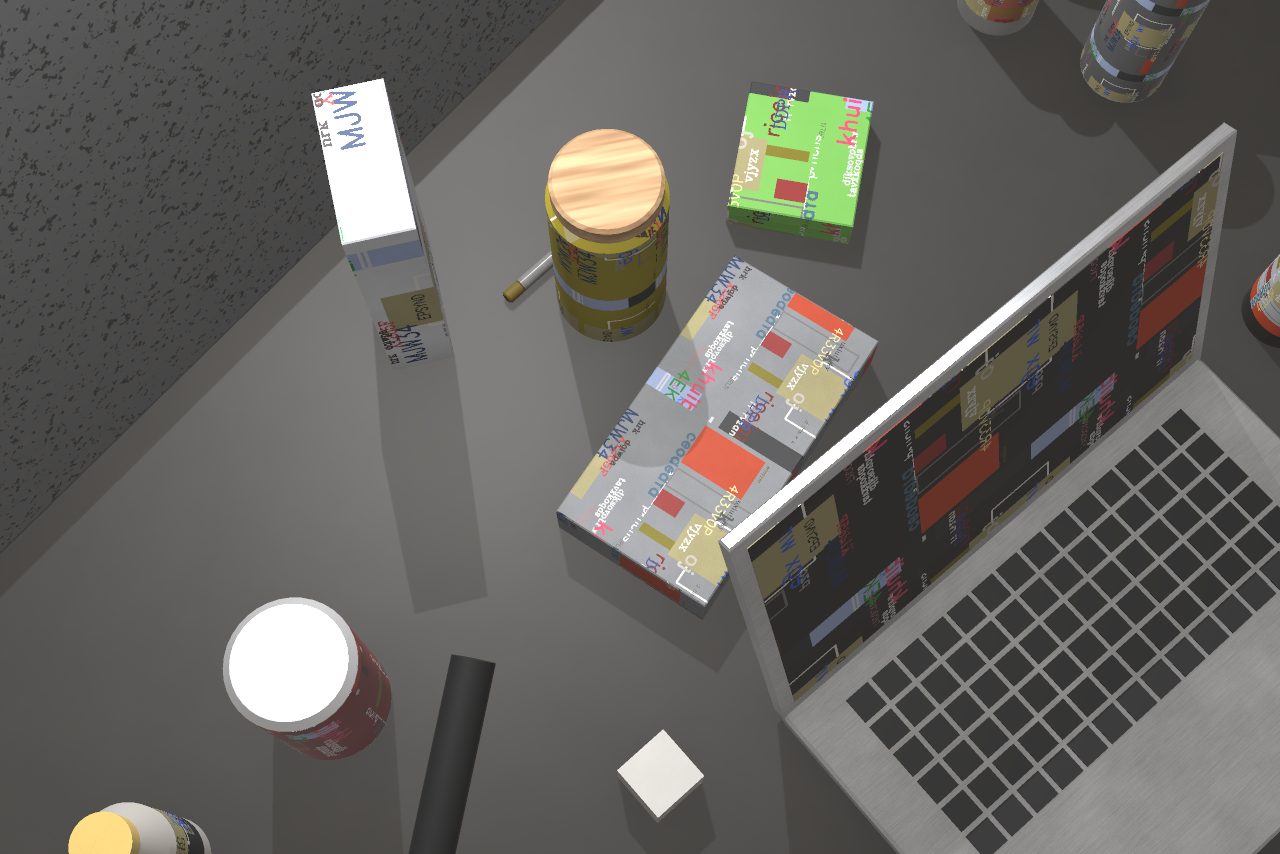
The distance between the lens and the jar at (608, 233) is 84 cm.
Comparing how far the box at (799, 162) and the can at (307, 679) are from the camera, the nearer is the can.
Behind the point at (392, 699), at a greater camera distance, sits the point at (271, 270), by 63 cm.
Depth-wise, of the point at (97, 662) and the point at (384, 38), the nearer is the point at (97, 662).
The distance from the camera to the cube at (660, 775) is 87 cm.
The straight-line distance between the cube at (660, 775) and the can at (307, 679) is 20 cm.
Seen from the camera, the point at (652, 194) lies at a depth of 84 cm.
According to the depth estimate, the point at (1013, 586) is 92 cm from the camera.
